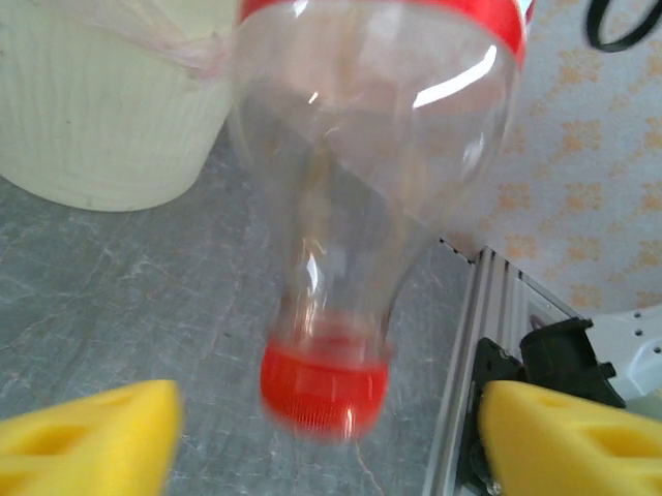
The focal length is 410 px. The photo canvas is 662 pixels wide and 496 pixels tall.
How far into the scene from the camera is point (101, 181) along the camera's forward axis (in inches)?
13.91

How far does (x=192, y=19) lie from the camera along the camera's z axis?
0.261 m

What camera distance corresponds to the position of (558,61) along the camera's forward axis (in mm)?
517

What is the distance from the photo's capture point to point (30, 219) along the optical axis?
1.143 feet

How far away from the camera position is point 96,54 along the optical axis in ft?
0.852

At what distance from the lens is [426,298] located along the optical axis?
537 millimetres

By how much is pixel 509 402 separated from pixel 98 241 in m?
0.377

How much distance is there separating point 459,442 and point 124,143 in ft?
1.374

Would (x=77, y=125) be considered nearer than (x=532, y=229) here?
Yes

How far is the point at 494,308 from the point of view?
595mm

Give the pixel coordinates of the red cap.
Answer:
(326, 388)

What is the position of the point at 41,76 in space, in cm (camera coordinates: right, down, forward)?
(-19.2, -11.6, 27.2)

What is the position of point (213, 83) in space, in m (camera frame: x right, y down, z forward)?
(-0.089, -0.132, 0.322)

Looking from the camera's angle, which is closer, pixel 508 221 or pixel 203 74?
pixel 203 74

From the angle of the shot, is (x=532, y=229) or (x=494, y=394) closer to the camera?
(x=494, y=394)

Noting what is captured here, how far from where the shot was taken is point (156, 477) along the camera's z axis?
0.082 metres

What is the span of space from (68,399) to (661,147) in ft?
2.300

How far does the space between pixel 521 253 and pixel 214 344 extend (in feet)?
1.776
